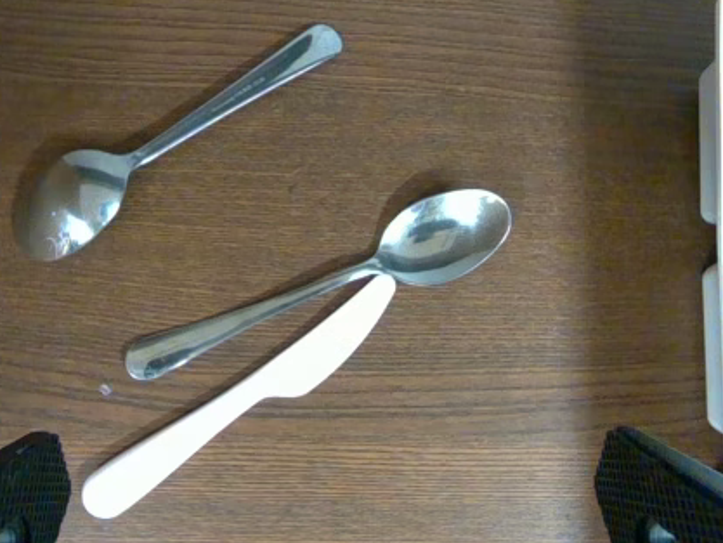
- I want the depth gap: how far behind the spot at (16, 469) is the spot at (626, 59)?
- 0.222 m more distance.
